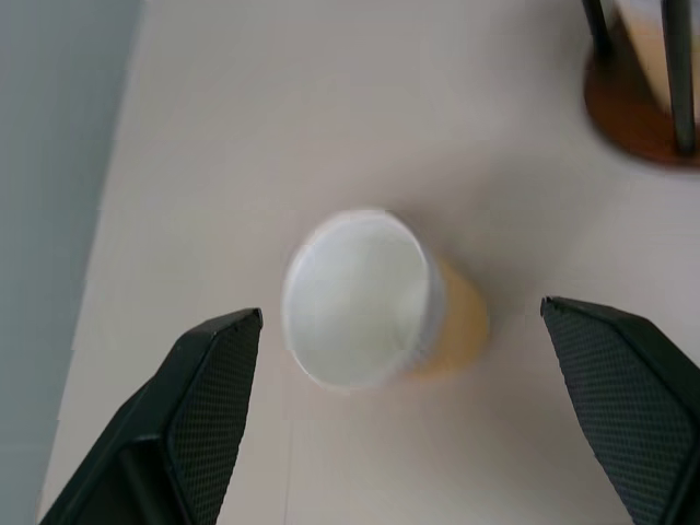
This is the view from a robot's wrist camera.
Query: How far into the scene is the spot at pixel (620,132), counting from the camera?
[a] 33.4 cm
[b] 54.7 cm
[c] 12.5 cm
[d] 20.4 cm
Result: [d]
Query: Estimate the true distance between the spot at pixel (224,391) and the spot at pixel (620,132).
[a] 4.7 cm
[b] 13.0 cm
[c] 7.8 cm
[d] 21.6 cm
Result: [d]
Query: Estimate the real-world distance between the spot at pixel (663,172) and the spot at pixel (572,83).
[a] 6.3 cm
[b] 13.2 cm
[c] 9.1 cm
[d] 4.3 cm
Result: [a]
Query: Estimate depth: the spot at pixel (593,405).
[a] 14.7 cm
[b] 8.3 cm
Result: [b]
